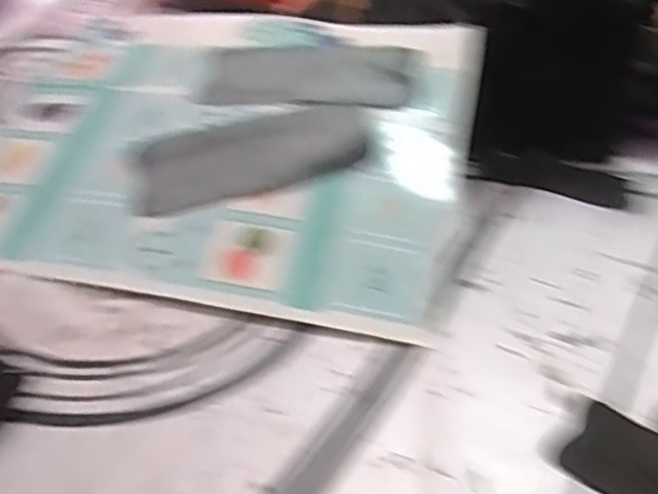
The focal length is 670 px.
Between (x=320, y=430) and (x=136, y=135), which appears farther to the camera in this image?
(x=136, y=135)

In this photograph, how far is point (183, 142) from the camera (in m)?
0.640

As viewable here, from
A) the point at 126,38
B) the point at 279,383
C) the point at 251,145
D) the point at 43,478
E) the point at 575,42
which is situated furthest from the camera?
the point at 126,38

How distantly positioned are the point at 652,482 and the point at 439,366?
167mm

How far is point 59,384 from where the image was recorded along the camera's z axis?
0.489 m

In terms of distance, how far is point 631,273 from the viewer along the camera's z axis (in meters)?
0.630

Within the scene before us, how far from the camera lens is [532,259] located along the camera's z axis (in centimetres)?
63.8

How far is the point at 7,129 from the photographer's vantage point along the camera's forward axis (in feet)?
2.284

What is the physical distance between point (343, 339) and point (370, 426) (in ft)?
0.266

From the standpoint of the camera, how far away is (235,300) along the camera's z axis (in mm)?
559

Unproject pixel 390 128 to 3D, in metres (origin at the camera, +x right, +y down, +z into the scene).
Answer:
(0.060, -0.116, 0.645)

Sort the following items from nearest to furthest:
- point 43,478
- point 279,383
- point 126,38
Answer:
point 43,478, point 279,383, point 126,38

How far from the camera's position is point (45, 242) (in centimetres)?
60.1

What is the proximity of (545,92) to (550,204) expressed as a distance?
0.130 meters

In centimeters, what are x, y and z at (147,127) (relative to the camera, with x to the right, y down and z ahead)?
(-18.0, -11.9, 66.6)

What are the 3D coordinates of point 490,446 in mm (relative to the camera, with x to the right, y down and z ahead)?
(114, 140, 470)

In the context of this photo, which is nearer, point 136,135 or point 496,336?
point 496,336

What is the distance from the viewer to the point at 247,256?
0.581m

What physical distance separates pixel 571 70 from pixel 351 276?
36.6cm

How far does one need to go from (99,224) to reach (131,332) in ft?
0.391

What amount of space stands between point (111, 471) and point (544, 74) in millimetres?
578

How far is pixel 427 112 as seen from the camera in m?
0.668
